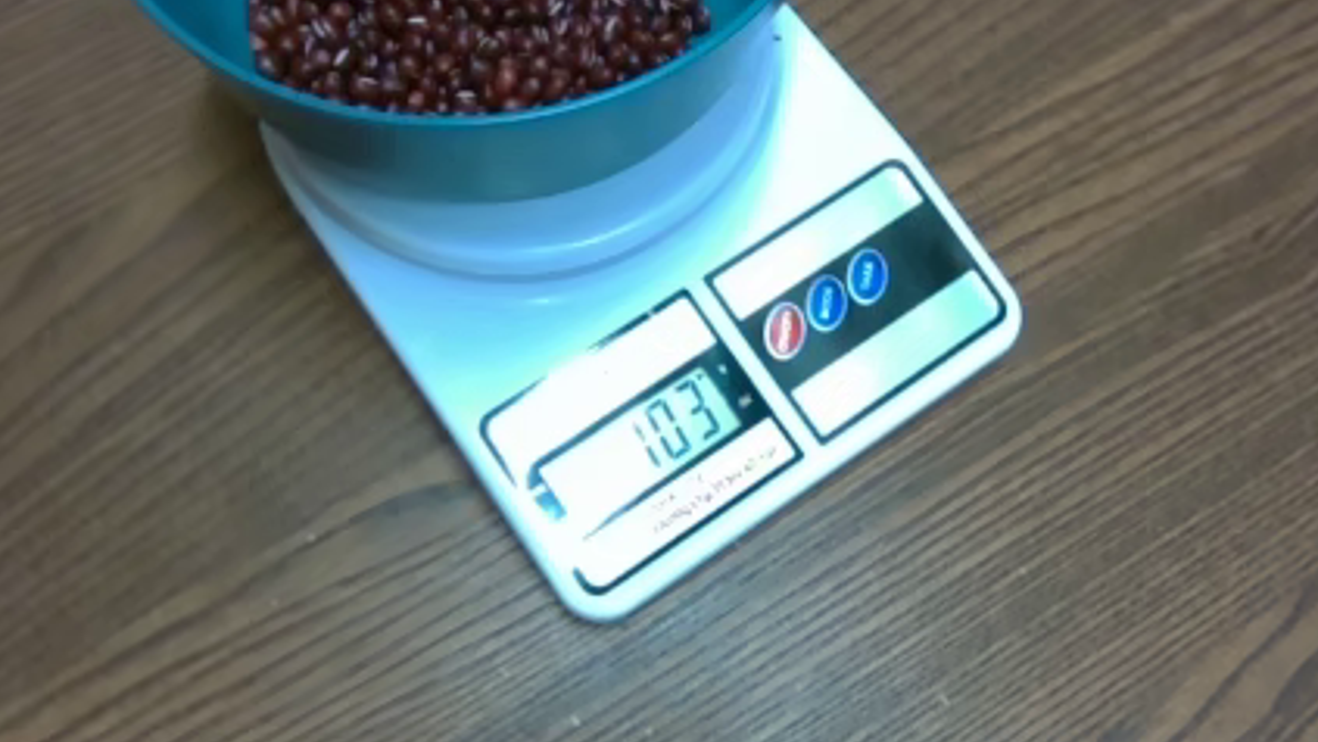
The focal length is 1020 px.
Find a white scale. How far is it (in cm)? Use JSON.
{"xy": [671, 332], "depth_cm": 27.1}
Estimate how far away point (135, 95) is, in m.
0.311
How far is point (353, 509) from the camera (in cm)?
27.9
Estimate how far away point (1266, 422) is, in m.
0.291
